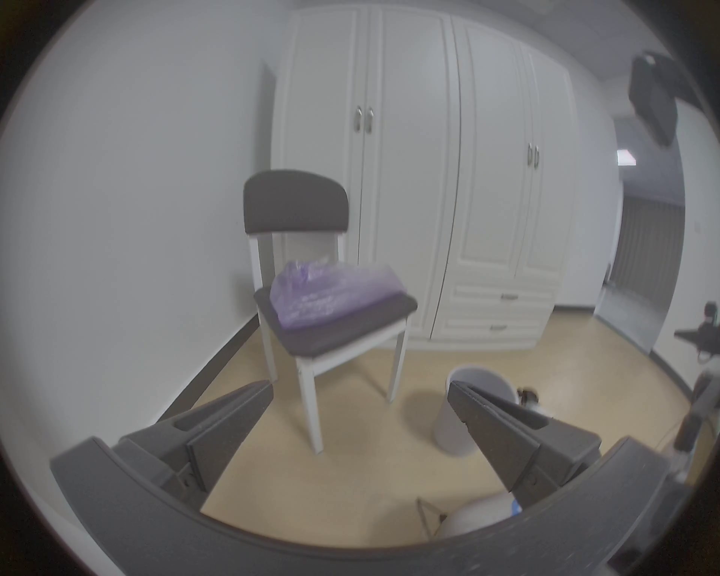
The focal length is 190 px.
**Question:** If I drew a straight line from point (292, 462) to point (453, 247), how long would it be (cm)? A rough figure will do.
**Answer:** 101 cm

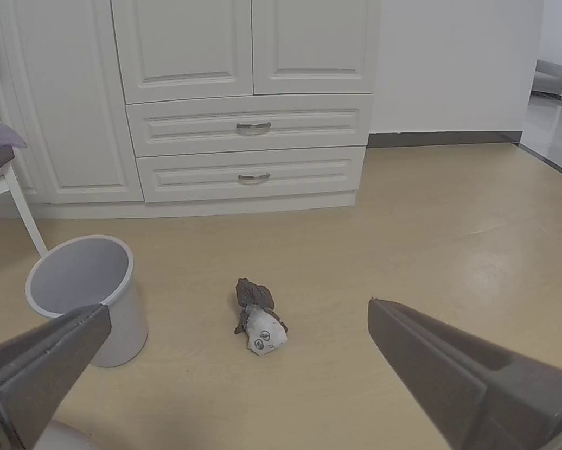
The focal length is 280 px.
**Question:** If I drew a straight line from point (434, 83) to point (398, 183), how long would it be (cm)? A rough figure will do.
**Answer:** 70 cm

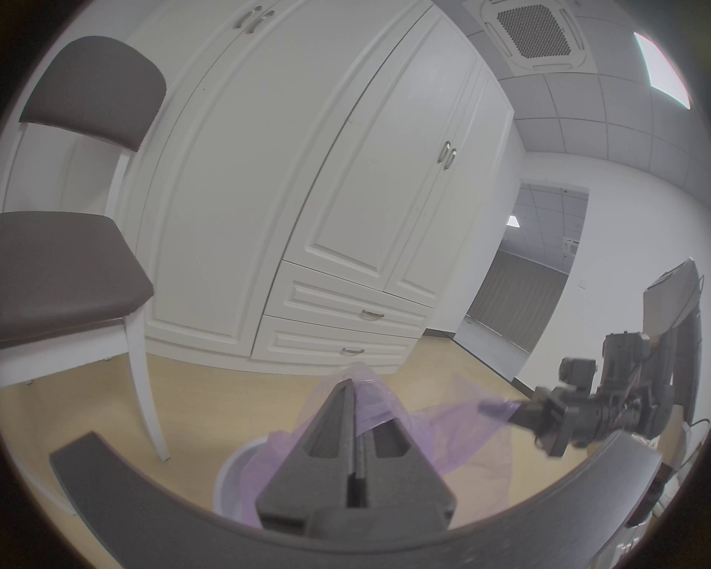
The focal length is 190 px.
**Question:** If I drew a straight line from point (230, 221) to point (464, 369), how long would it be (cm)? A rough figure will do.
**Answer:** 197 cm

